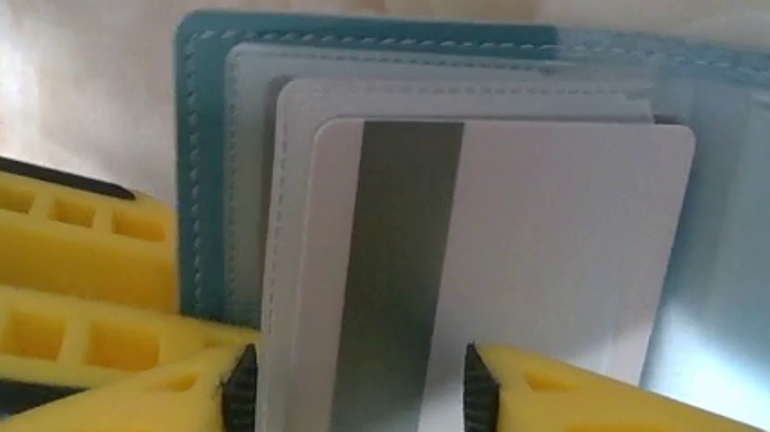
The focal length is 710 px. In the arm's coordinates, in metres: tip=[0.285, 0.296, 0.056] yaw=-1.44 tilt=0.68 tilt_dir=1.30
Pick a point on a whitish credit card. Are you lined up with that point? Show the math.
Whitish credit card: pixel (557, 230)
Where the gripper would land if lowered straight down: (372, 372)
Offset right in the image ≈ 0.017 m
Offset up in the image ≈ 0.017 m
Image right, in the arm's axes = (cos(yaw), sin(yaw)) = (cos(-1.44), sin(-1.44)) = (0.130, -0.991)
Image up, in the arm's axes = (-sin(yaw), cos(yaw)) = (0.991, 0.130)
Move = offset right × image right + offset up × image up = 0.017 × (0.130, -0.991) + 0.017 × (0.991, 0.130) = (0.019, -0.015) m
New position = tip + move = (0.285, 0.296) + (0.019, -0.015) = (0.304, 0.281) m
Length of the move = √(0.019² + (-0.015)²) = 0.024 m
Lined up (within 0.02 m)? 0.024 ≥ 0.02, so no
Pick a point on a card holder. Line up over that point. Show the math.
Card holder: pixel (214, 140)
Where the gripper would land if lowered straight down: (372, 372)
Offset right in the image ≈ -0.029 m
Offset up in the image ≈ 0.028 m
Image right, in the arm's axes = (cos(yaw), sin(yaw)) = (cos(-1.44), sin(-1.44)) = (0.130, -0.991)
Image up, in the arm's axes = (-sin(yaw), cos(yaw)) = (0.991, 0.130)
Move = offset right × image right + offset up × image up = -0.029 × (0.130, -0.991) + 0.028 × (0.991, 0.130) = (0.024, 0.032) m
New position = tip + move = (0.285, 0.296) + (0.024, 0.032) = (0.309, 0.328) m
Length of the move = √(0.024² + 0.032²) = 0.040 m
Already lined up (within 0.02 m)? 0.040 ≥ 0.02, so no
